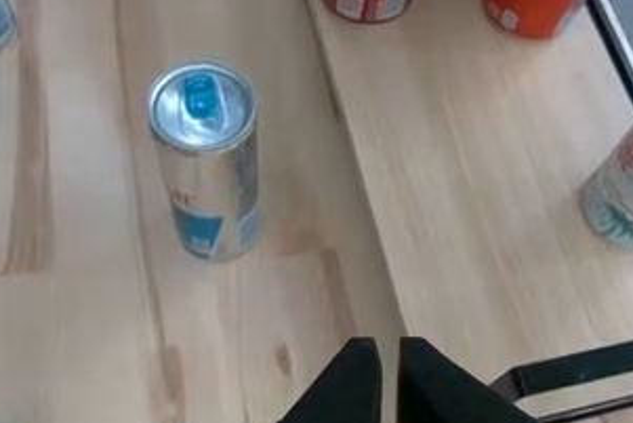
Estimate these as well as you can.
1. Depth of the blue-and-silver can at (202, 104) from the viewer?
roughly 0.326 m
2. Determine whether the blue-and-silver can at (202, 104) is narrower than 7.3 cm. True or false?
true
